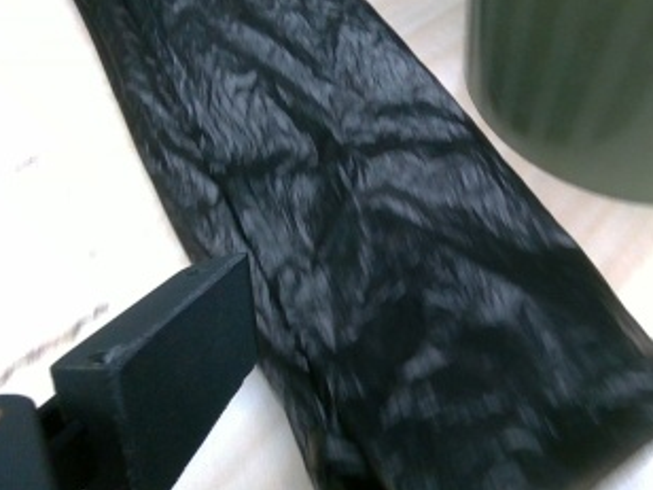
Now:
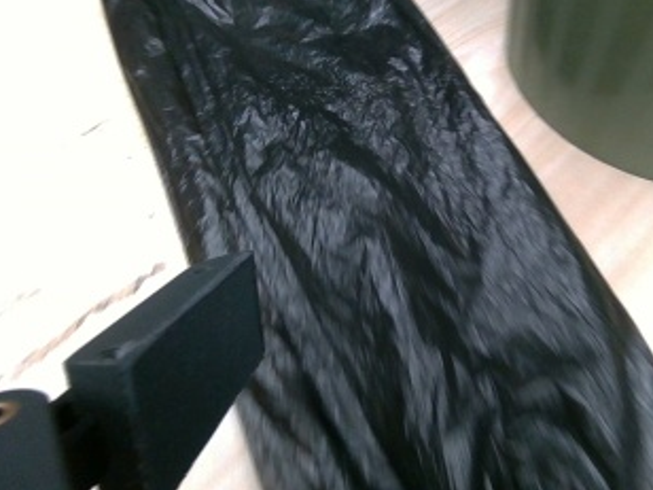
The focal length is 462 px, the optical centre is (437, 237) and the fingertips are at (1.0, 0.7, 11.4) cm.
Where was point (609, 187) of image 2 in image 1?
[572, 208]
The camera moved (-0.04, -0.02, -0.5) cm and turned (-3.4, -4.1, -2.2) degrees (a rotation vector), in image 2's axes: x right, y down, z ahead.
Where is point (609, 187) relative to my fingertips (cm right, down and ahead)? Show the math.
Match in image 1: (572, 208)
Lens distortion: small
With the camera's turn undone = (572, 208) rotated by (3.4, 4.1, 2.2) degrees = (611, 185)
Parallax in x = 611 - 609 = 2 px, too small to triangulate
Depth ~ 19.2 cm
Right of the camera = (x - centre x) * depth / focal length = (609 - 437) * 19.2 / 462 = 7.1 cm
Down from the camera = (y - centre y) * depth / focal length = (187 - 237) * 19.2 / 462 = -2.1 cm
From the fingertips = (right, down, depth) - fingertips = (7.1, -2.1, 19.2) - (1.0, 0.7, 11.4) = (6.1, -2.8, 7.8) cm
Between the fingers? no
